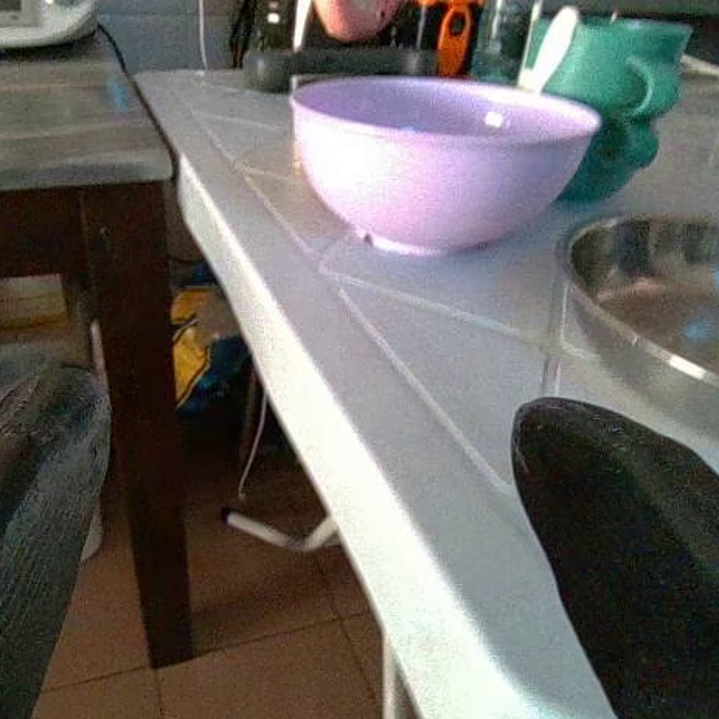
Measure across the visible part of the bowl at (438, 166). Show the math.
Physical size ≈ 11.8 cm
Opposite edges: (303, 166), (578, 166)
Apparent size = 578 - 303 = 275 px
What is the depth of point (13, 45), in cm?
67.2
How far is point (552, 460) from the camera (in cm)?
8.9
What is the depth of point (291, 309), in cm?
25.4
